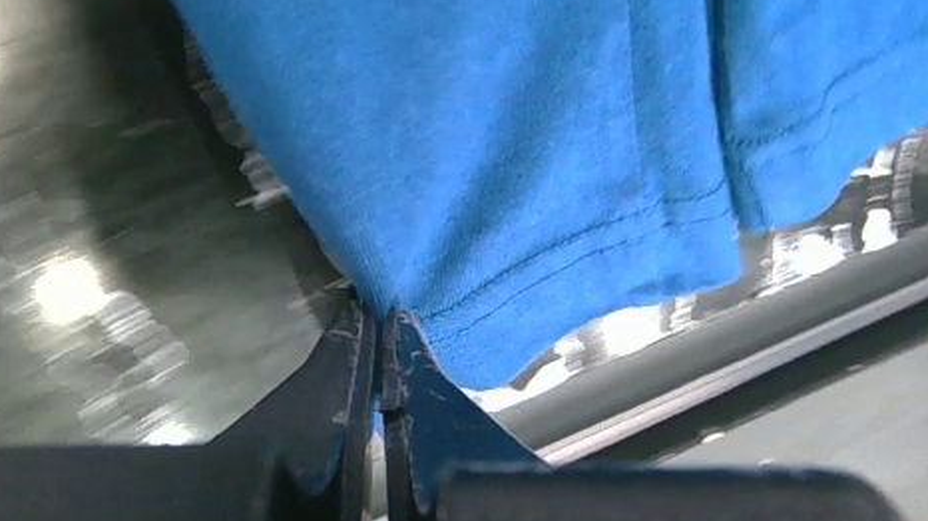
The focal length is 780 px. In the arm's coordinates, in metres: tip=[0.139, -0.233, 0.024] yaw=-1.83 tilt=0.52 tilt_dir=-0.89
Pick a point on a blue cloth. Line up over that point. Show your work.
Blue cloth: pixel (558, 14)
Going straight down, the gripper lands at: (381, 330)
Gap right in the picture ≈ 0.037 m
Gap up in the picture ≈ 0.056 m
Picture right, in the arm's axes = (cos(yaw), sin(yaw)) = (cos(-1.83), sin(-1.83)) = (-0.256, -0.967)
Picture up, in the arm's axes = (-sin(yaw), cos(yaw)) = (0.967, -0.256)
Move = gap right × picture right + gap up × picture up = 0.037 × (-0.256, -0.967) + 0.056 × (0.967, -0.256) = (0.045, -0.050) m
New position = tip + move = (0.139, -0.233) + (0.045, -0.050) = (0.184, -0.283) m
Length of the move = √(0.045² + (-0.050)²) = 0.067 m
Lined up before moving (within 0.02 m)? 0.067 ≥ 0.02, so no
